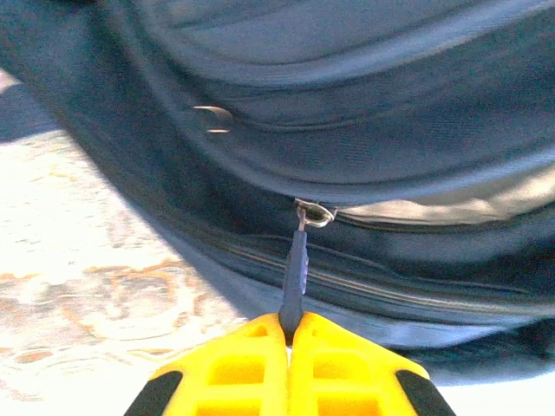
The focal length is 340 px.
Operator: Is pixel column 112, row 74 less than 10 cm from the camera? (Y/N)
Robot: N.
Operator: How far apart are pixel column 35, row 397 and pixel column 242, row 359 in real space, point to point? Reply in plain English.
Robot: Around 13.7 cm, point to point.
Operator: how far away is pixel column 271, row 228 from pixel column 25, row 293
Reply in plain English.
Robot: My estimate is 11.8 cm.
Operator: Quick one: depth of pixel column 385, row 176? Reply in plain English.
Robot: 14.3 cm from the camera.
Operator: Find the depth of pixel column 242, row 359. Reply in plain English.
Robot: 7.1 cm.
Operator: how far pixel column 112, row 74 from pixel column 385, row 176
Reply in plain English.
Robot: They're about 14.2 cm apart.
